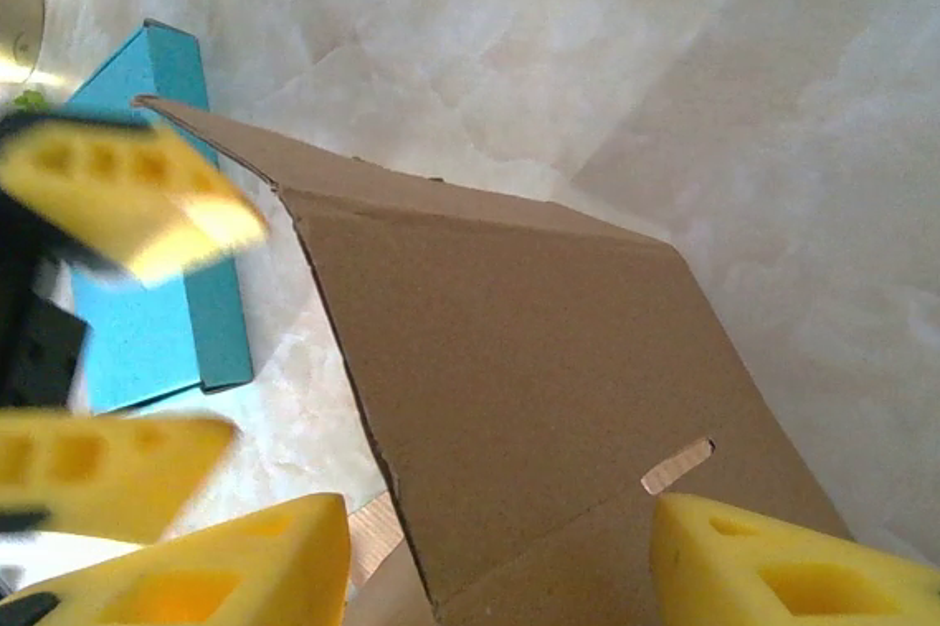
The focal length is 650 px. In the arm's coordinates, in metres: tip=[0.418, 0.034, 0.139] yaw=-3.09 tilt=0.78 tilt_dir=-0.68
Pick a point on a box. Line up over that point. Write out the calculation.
Box: at (539, 355)
Spot straight below the gripper: (745, 410)
Gap right in the image ≈ -0.003 m
Gap up in the image ≈ 0.023 m
Image right, in the arm's axes = (cos(yaw), sin(yaw)) = (cos(-3.09), sin(-3.09)) = (-0.999, -0.052)
Image up, in the arm's axes = (-sin(yaw), cos(yaw)) = (0.052, -0.999)
Move = gap right * image right + gap up * image up = -0.003 * (-0.999, -0.052) + 0.023 * (0.052, -0.999) = (0.004, -0.023) m
Goal = tip + move = (0.418, 0.034) + (0.004, -0.023) = (0.422, 0.011) m
Length of the move = sqrt(0.004^2 + (-0.023)^2) = 0.023 m
Lined up to begin with (within 0.02 m)? 0.023 >= 0.02, so no
